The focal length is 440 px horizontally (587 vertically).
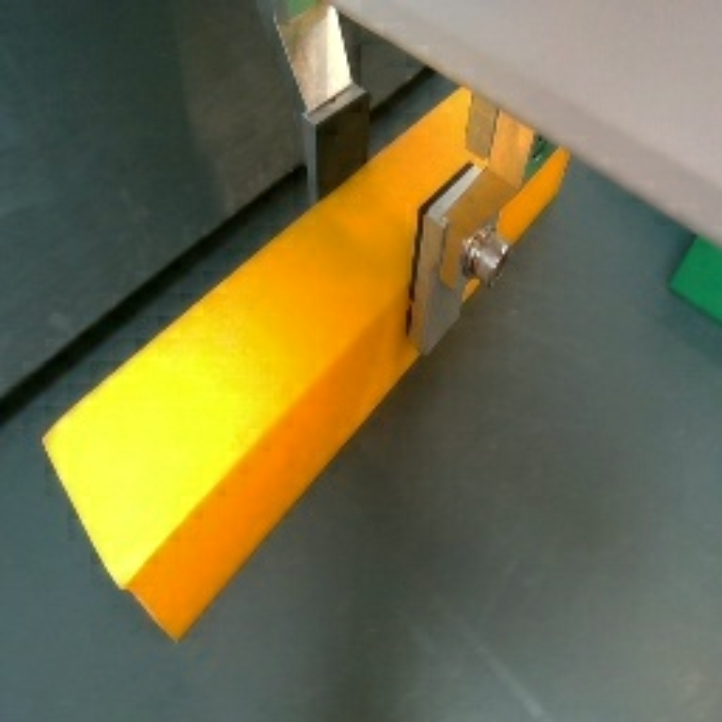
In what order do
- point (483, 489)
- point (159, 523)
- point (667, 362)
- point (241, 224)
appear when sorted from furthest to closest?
point (241, 224), point (667, 362), point (483, 489), point (159, 523)

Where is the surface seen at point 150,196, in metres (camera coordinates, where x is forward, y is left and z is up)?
(0.164, 0.075, 0.047)

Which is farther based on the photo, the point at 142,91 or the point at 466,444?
the point at 142,91

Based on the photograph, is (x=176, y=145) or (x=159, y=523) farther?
(x=176, y=145)

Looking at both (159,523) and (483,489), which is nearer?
(159,523)

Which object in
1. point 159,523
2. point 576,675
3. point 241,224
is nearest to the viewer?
point 159,523

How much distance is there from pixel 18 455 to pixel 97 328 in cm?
4.2

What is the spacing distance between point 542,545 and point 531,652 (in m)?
0.02

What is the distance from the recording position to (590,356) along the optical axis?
157 mm

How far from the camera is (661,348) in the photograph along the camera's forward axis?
0.520ft

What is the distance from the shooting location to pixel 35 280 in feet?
0.47

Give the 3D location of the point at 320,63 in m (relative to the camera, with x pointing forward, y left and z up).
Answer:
(0.123, 0.009, 0.063)

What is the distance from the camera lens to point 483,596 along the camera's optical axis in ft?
0.39

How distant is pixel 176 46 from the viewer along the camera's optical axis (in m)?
0.17

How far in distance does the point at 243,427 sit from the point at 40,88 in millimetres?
121

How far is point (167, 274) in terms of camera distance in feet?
0.58

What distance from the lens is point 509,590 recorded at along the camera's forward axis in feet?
0.39

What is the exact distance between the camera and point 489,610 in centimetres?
11.8

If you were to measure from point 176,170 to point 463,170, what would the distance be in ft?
0.37

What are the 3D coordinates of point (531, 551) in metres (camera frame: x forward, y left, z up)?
(0.125, -0.051, -0.040)

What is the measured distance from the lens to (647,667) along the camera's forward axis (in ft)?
0.36

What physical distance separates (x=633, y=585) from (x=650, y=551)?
0.034 ft

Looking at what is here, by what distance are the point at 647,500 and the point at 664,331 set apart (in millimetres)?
57
